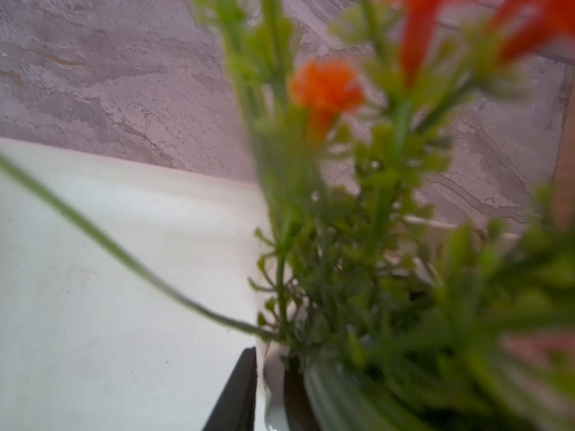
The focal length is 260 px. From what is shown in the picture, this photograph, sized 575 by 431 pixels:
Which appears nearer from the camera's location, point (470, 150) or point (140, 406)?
point (140, 406)

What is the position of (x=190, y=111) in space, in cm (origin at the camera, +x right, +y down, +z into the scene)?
(-6.1, -6.1, 16.4)

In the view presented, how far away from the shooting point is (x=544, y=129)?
192 millimetres

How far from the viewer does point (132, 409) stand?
0.162m

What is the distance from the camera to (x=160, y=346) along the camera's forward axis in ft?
0.533

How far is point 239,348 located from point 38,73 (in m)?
0.198

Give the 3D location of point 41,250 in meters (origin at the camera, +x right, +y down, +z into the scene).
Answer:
(-0.144, 0.019, 0.154)

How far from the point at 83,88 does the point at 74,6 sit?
0.047 metres

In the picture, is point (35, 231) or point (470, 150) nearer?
point (35, 231)

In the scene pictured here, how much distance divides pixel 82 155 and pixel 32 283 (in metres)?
0.076

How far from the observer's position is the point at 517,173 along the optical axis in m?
0.189

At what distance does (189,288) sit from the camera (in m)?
0.163

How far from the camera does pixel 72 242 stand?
15.5 centimetres

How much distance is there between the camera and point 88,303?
0.157m

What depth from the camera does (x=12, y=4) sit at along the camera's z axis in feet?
0.500

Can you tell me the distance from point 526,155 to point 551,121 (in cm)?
3.2

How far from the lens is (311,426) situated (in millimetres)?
76

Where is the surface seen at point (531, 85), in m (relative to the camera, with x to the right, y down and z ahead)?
(0.177, -0.089, 0.191)

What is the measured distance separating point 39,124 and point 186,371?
0.165 meters

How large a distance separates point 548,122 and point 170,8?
0.272 meters
